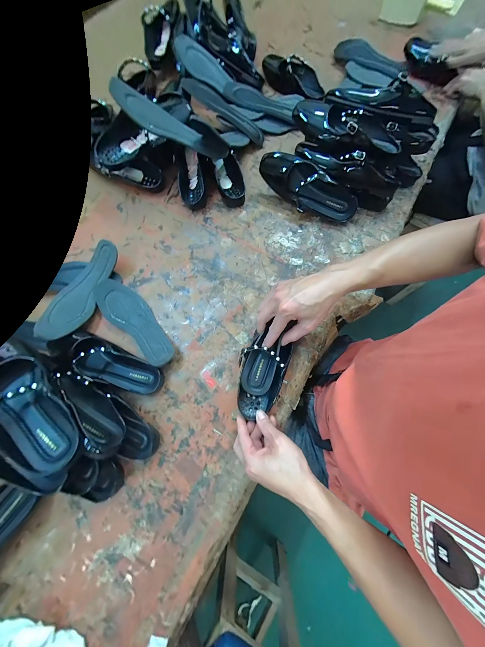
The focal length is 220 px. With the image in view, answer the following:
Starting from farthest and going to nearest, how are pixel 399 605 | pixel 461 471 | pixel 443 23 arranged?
pixel 443 23
pixel 399 605
pixel 461 471

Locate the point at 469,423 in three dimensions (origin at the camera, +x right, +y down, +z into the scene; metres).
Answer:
(0.189, 0.083, 0.180)

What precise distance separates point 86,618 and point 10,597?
0.123 meters

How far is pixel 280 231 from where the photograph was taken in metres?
0.502

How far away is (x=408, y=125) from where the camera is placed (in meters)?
0.456

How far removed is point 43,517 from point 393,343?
2.048ft

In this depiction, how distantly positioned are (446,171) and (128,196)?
2.983 feet

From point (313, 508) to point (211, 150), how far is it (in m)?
0.681

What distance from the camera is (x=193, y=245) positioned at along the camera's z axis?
0.511 metres

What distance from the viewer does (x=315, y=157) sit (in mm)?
457

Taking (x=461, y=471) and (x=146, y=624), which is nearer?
(x=461, y=471)

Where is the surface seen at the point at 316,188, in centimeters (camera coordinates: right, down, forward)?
(16.3, -29.9, 48.6)

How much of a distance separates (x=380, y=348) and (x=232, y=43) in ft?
2.833

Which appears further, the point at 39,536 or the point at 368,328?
the point at 368,328

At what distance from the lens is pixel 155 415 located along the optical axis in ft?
1.361

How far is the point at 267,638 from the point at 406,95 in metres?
1.292

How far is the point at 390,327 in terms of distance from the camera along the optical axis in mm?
832

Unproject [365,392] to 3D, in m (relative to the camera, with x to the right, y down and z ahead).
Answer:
(0.184, 0.103, 0.327)

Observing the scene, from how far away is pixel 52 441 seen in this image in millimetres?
295

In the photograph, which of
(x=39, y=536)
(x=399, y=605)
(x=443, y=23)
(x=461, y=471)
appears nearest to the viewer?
(x=461, y=471)

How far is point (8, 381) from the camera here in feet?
1.088

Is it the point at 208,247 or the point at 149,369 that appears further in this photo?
the point at 208,247

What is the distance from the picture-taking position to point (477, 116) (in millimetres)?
613
